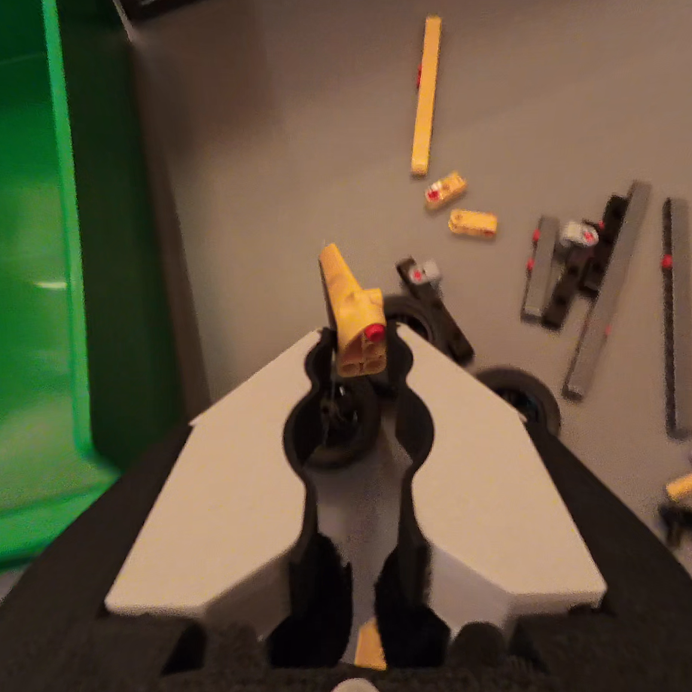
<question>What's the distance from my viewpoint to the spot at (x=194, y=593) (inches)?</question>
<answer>2.5 inches</answer>
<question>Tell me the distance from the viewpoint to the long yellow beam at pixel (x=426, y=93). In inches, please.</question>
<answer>10.4 inches</answer>
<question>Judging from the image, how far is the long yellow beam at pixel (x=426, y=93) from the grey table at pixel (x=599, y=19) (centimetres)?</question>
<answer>11.7 centimetres</answer>
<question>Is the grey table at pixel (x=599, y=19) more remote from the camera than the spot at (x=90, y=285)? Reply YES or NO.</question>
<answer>YES</answer>
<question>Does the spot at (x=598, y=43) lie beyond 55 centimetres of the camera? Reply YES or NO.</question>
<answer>NO</answer>
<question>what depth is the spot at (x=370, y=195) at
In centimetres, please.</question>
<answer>25.4 centimetres</answer>
